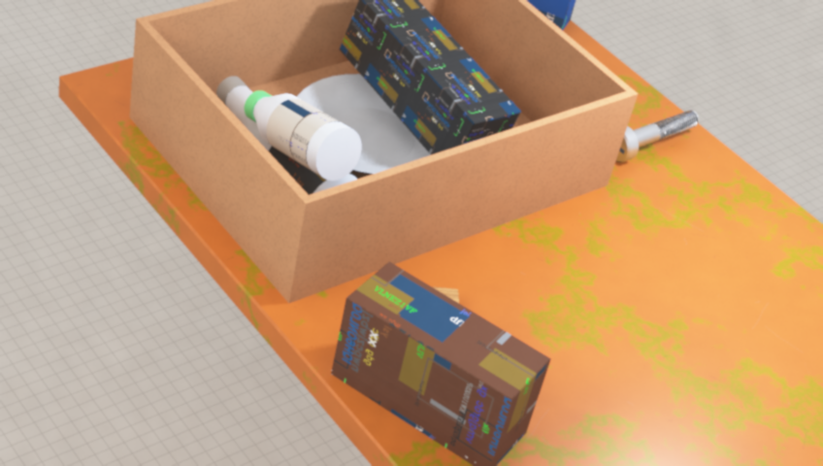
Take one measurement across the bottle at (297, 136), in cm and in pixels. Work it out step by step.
Physical size ≈ 5.0 cm
Endpoints: (287, 155), (315, 108)
Apparent size = √((315 - 287)² + (155 - 108)²) = 55 px
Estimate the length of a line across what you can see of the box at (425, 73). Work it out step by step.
Physical size ≈ 9.6 cm
Endpoints: (389, 107), (458, 43)
Apparent size = √((458 - 389)² + (107 - 43)²) = 94 px
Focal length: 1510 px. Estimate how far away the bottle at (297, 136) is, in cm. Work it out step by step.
Distance = focal length × physical size / apparent size = 1510 × 5.0 / 55 = 137.3 cm
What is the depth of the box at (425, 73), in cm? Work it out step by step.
Distance = focal length × physical size / apparent size = 1510 × 9.6 / 94 = 154.2 cm
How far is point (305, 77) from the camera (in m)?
1.632
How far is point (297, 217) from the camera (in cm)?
131.1
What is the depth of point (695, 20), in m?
3.391
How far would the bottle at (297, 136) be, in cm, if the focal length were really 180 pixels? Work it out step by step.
Distance = focal length × physical size / apparent size = 180 × 5.0 / 55 = 16.4 cm
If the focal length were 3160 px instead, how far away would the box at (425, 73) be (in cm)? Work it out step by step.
Distance = focal length × physical size / apparent size = 3160 × 9.6 / 94 = 322.7 cm
